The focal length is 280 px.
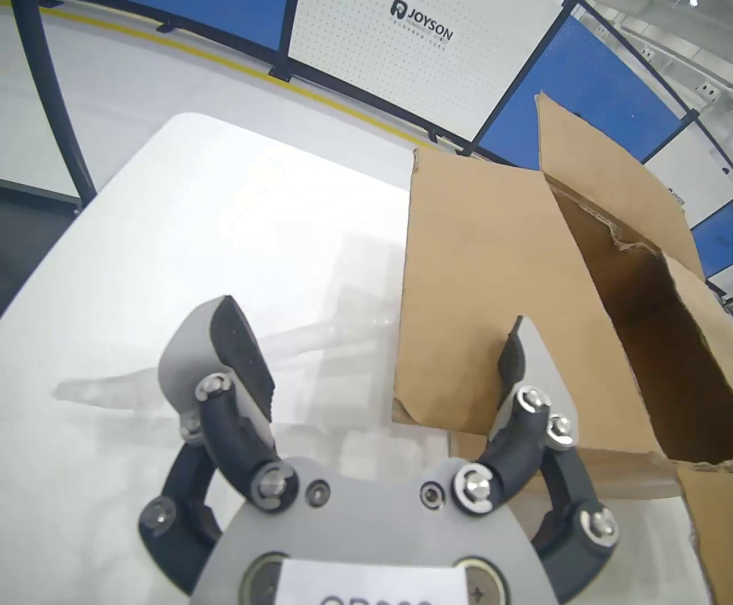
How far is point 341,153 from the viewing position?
154.4 cm

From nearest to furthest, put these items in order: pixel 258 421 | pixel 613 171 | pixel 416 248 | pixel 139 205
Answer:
pixel 258 421
pixel 416 248
pixel 139 205
pixel 613 171

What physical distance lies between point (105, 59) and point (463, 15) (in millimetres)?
1923

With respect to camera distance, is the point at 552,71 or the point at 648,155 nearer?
the point at 552,71

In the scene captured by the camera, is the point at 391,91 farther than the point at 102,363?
Yes

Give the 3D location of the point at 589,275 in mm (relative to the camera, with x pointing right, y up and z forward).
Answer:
(137, 17, 170)

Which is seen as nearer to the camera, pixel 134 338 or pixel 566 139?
pixel 134 338

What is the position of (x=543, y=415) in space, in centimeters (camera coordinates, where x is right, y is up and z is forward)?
(4.7, -3.2, 7.5)

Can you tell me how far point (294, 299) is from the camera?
0.26 m

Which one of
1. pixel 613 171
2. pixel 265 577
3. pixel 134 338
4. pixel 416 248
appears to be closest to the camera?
pixel 265 577

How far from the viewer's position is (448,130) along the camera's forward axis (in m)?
2.04

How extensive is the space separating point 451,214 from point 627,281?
0.27 m

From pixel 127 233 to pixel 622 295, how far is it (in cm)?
52.4

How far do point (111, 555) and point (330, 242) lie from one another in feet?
0.98

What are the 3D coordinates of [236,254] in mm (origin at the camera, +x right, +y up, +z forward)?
(-134, 47, 263)

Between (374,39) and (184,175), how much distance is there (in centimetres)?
198.0

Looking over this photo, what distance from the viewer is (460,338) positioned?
0.13m

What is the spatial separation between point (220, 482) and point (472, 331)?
18.5 centimetres

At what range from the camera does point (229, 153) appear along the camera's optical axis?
330 mm

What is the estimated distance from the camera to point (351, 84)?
5.891 ft

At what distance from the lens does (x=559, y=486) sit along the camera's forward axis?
70mm

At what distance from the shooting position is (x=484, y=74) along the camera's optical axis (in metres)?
1.73

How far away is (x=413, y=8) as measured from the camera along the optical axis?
1.47m
